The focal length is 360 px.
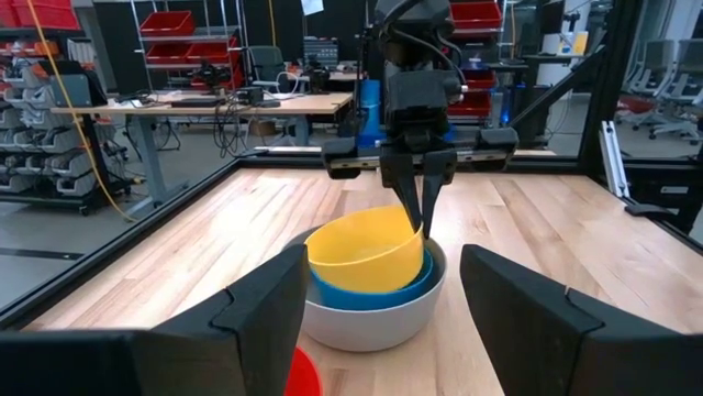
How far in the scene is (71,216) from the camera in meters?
2.567

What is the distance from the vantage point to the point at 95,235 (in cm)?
228.2

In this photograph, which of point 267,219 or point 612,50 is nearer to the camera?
point 267,219

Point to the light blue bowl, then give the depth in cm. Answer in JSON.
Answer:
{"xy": [363, 296], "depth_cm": 29.4}

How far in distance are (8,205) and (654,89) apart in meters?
6.170

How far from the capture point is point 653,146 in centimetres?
334.8

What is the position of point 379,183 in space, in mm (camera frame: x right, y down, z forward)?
(48, -34, 683)

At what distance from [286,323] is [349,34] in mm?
3970

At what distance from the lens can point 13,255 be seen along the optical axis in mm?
2071

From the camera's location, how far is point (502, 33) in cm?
348.5

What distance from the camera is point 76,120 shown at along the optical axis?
2.223m

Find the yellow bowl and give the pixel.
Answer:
[368,255]

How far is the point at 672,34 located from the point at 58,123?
18.971ft

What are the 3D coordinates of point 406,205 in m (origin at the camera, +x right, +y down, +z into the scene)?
(0.050, 0.004, 0.337)

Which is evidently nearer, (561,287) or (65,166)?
(561,287)

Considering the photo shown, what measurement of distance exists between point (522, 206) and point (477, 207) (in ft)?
0.237

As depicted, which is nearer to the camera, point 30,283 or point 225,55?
point 30,283

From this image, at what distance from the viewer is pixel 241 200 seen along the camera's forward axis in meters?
0.621

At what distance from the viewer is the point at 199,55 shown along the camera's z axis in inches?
152.31
